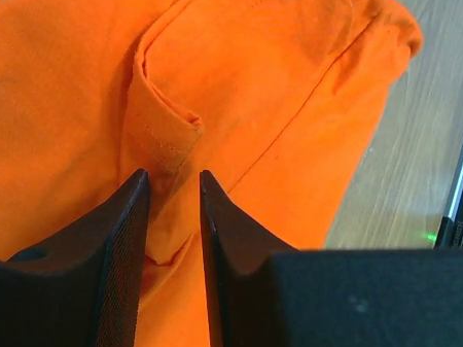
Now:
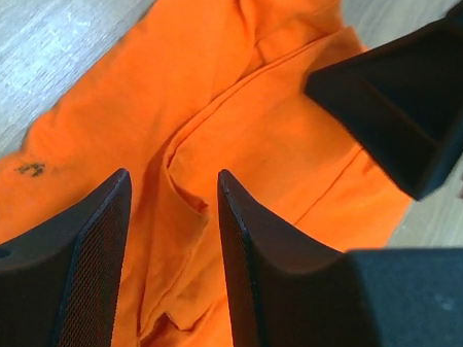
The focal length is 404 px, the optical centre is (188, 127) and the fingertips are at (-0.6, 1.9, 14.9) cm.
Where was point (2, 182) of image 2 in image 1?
out of view
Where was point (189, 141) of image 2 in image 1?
[154, 50]
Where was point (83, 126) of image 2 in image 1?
[22, 30]
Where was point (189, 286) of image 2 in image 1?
[166, 216]
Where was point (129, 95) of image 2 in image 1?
out of view
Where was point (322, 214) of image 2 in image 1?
[295, 136]
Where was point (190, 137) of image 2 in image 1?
[153, 44]
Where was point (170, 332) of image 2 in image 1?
[147, 267]
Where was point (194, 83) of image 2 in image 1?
out of view
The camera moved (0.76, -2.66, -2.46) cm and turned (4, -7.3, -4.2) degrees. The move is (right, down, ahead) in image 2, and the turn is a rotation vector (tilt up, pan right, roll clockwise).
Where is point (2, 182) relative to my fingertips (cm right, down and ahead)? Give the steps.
Same point in image 1: out of view, so can't triangulate
Estimated depth ≈ 15.3 cm
Right of the camera = (x − centre x) × depth ÷ focal length = (2 − 188) × 15.3 ÷ 404 = -7.0 cm
Down from the camera = (y − centre y) × depth ÷ focal length = (182 − 127) × 15.3 ÷ 404 = 2.1 cm
Offset = (right, down, depth) − fingertips = (-7.0, 2.1, 15.3) − (-0.6, 1.9, 14.9) = (-6.4, 0.2, 0.4) cm
Would closing now pinch that exact spot? no
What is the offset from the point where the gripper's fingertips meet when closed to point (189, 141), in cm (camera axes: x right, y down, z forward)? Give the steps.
Same point in image 1: (154, 50)
Lens distortion: small
With the camera's turn undone = (154, 50) rotated by (-4, 7.3, 4.2) degrees = (210, 79)
Parallax in y = 79 − 141 = -62 px
Pixels from centre = 79 − 127 = -48 px
Depth = (focal length × move down − pixels from centre × move ahead) ÷ parallax = (404 × (-2.66) − (-48) × (-2.46)) ÷ (-62) = (-1074.64 − 118.08) ÷ (-62) = -1192.72 ÷ (-62) = 19.2 cm
Right of the camera = (x − centre x) × depth ÷ focal length = (189 − 188) × 19.2 ÷ 404 = 0.0 cm
Down from the camera = (y − centre y) × depth ÷ focal length = (141 − 127) × 19.2 ÷ 404 = 0.7 cm
Offset = (right, down, depth) − fingertips = (0.0, 0.7, 19.2) − (-0.6, 1.9, 14.9) = (0.6, -1.2, 4.3) cm
Would closing now pinch that exact spot? no
